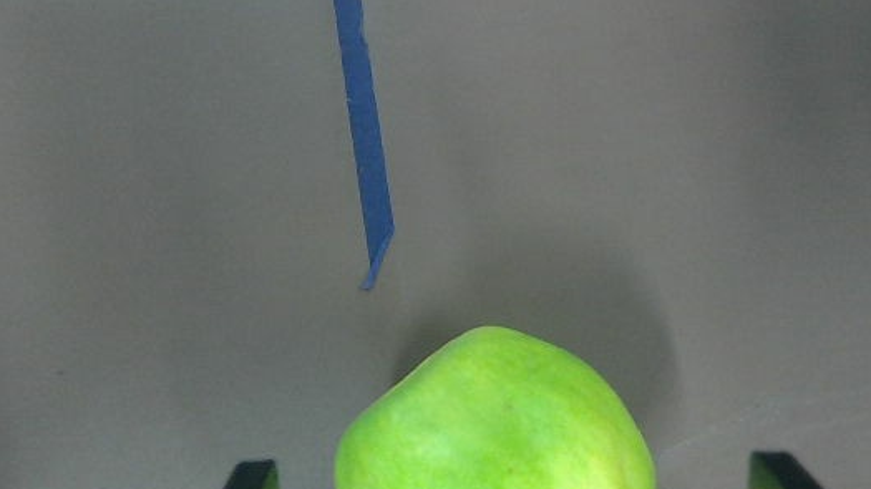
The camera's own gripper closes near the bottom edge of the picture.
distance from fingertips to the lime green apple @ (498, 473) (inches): 1.6
